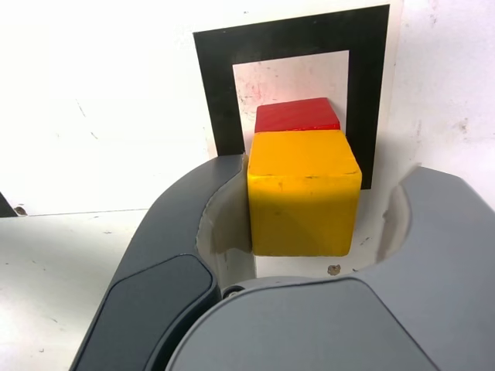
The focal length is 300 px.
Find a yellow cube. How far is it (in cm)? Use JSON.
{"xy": [303, 173], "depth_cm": 10.6}
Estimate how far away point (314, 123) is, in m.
0.14
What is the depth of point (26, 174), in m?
0.21
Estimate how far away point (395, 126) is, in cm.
17.5
